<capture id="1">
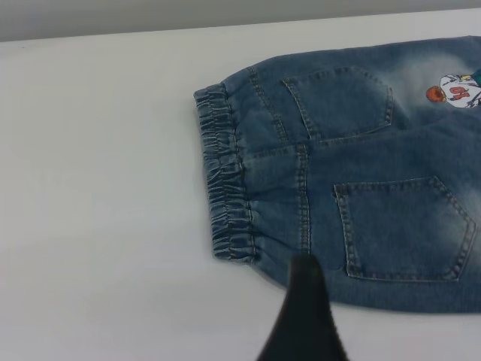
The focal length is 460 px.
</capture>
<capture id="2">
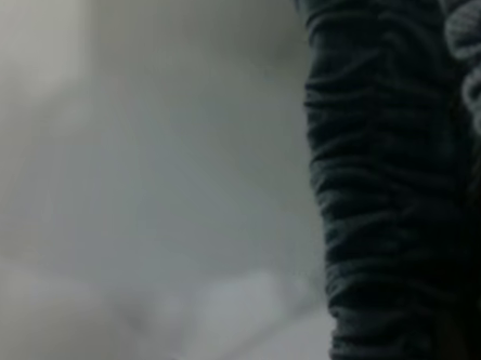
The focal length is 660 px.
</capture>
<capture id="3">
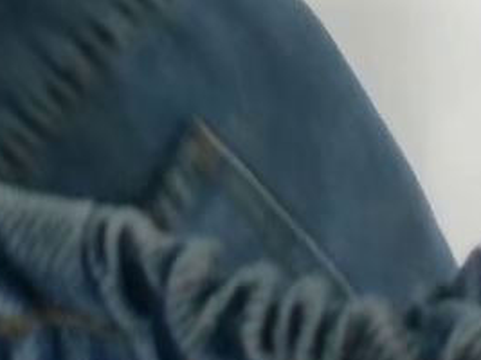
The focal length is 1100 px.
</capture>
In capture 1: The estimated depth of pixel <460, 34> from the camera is 719 millimeters.
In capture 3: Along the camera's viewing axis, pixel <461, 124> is 359 millimeters out.
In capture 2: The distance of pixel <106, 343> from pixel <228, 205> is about 67 millimeters.
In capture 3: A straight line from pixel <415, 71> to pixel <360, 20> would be 32 millimeters long.
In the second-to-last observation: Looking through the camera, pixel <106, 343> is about 238 millimeters away.
